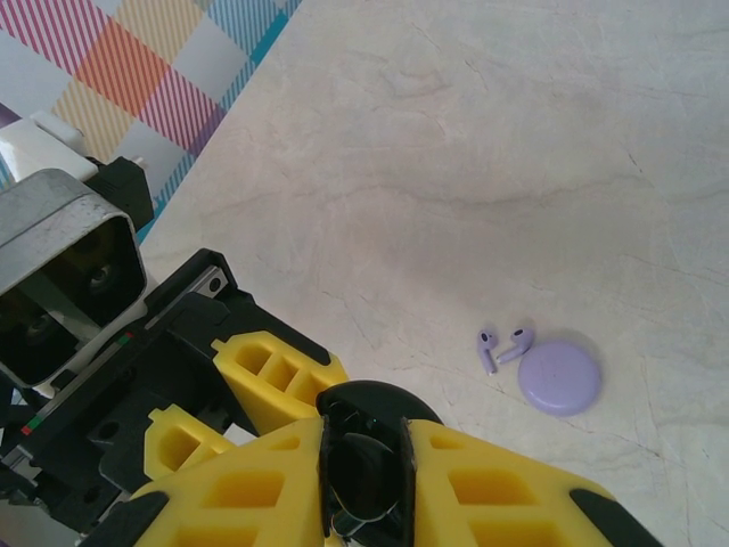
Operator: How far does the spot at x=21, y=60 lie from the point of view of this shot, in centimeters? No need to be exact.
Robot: 52 cm
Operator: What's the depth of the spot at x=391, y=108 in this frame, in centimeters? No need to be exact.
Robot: 47 cm
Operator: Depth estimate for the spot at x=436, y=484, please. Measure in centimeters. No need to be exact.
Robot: 6 cm
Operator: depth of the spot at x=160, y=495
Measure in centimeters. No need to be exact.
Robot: 6 cm
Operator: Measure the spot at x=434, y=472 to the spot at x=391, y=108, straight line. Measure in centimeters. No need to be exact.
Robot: 45 cm
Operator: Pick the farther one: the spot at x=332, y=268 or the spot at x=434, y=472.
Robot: the spot at x=332, y=268
